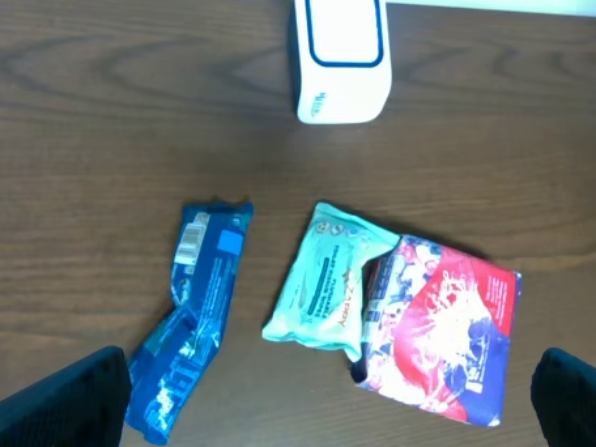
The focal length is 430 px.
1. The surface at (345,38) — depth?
Approximately 38.0 centimetres.
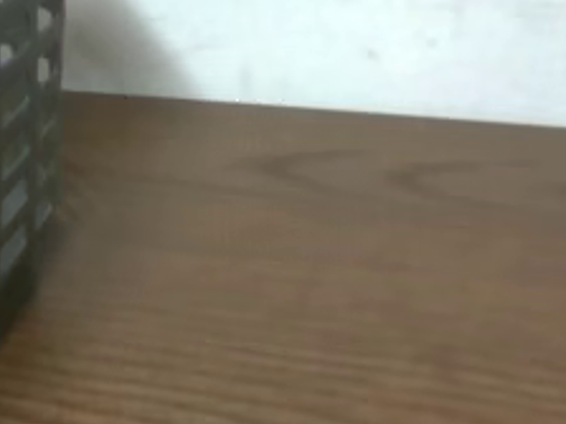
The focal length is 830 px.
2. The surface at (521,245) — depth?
Approximately 46.6 centimetres.
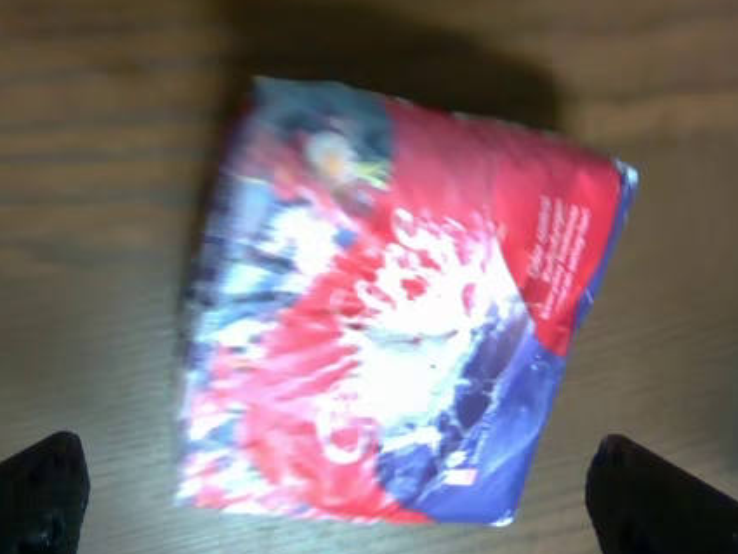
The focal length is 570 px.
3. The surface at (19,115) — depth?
Approximately 16.7 centimetres.
